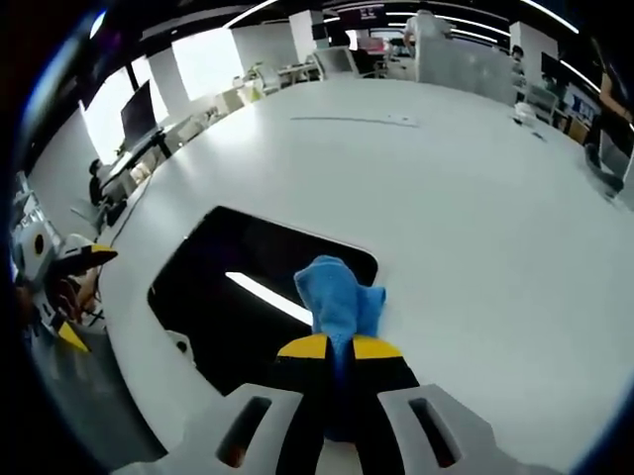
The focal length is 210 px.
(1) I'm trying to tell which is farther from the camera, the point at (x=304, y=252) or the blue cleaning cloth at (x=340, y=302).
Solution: The point at (x=304, y=252).
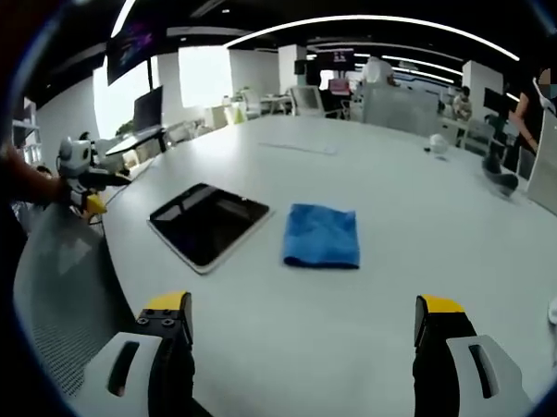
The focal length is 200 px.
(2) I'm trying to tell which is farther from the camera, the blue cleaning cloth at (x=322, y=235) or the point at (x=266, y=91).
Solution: The point at (x=266, y=91).
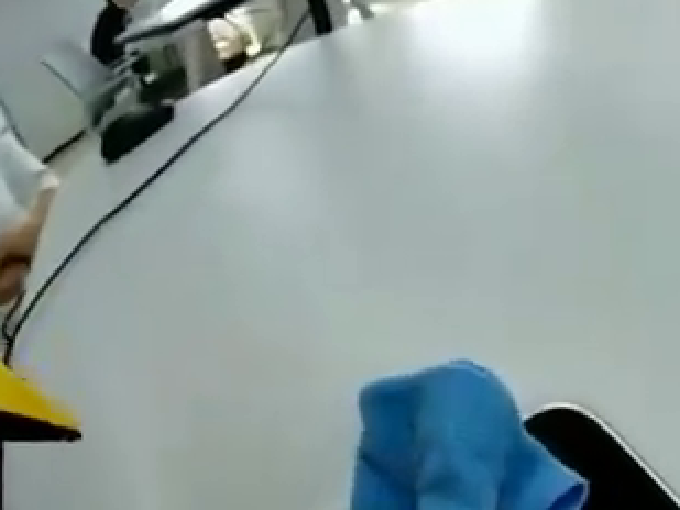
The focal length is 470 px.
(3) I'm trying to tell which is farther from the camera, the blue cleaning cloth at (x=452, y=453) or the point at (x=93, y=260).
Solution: The point at (x=93, y=260).
